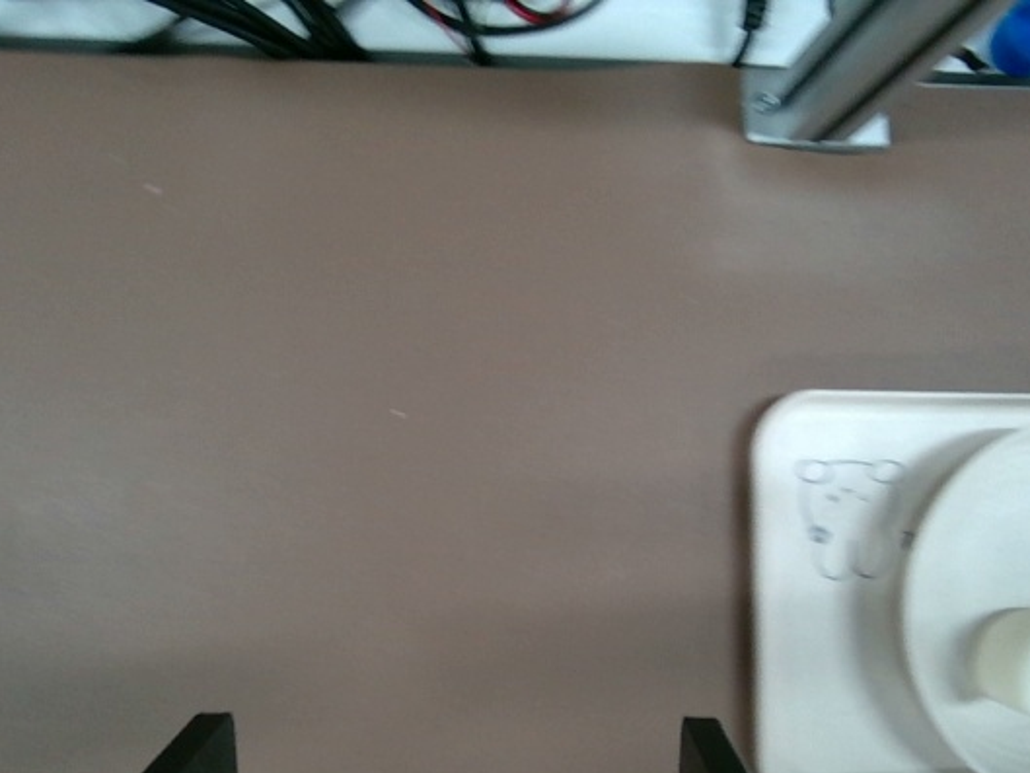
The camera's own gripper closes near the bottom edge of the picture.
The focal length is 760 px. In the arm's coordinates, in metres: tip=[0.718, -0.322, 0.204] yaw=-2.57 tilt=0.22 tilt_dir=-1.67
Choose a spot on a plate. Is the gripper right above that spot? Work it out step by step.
Plate: pixel (1019, 530)
Going straight down, the gripper lands at: (428, 638)
Gap right in the image ≈ 0.322 m
Gap up in the image ≈ 0.046 m
Image right, in the arm's axes = (cos(yaw), sin(yaw)) = (cos(-2.57), sin(-2.57)) = (-0.841, -0.541)
Image up, in the arm's axes = (-sin(yaw), cos(yaw)) = (0.541, -0.841)
Move = gap right × image right + gap up × image up = 0.322 × (-0.841, -0.541) + 0.046 × (0.541, -0.841) = (-0.246, -0.213) m
New position = tip + move = (0.718, -0.322) + (-0.246, -0.213) = (0.472, -0.535) m
Distance to move = √((-0.246)² + (-0.213)²) = 0.325 m
Lined up (within 0.02 m)? 0.325 ≥ 0.02, so no
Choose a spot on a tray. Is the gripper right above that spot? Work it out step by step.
Tray: pixel (851, 466)
Going straight down, the gripper lands at: (428, 638)
Gap right in the image ≈ 0.224 m
Gap up in the image ≈ 0.082 m
Image right, in the arm's axes = (cos(yaw), sin(yaw)) = (cos(-2.57), sin(-2.57)) = (-0.841, -0.541)
Image up, in the arm's axes = (-sin(yaw), cos(yaw)) = (0.541, -0.841)
Move = gap right × image right + gap up × image up = 0.224 × (-0.841, -0.541) + 0.082 × (0.541, -0.841) = (-0.144, -0.190) m
New position = tip + move = (0.718, -0.322) + (-0.144, -0.190) = (0.574, -0.512) m
Distance to move = √((-0.144)² + (-0.190)²) = 0.238 m
Lined up (within 0.02 m)? 0.238 ≥ 0.02, so no
